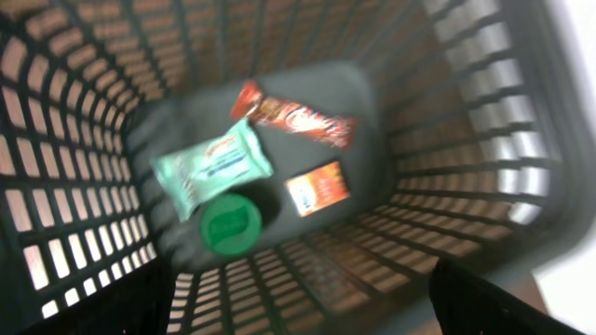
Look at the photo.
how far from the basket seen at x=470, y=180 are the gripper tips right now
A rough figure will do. ~31 centimeters
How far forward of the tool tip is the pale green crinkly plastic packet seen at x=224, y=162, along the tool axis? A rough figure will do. ~27 centimeters
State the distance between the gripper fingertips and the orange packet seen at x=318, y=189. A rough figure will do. ~31 centimeters
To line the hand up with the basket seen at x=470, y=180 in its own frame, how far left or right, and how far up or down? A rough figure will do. Right 19 centimeters; down 9 centimeters
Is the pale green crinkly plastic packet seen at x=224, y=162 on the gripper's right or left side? Left
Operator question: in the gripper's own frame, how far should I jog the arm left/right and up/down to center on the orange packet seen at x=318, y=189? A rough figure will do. Right 2 centimeters; down 13 centimeters
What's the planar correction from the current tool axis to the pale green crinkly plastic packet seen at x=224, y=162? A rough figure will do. Left 9 centimeters; down 9 centimeters
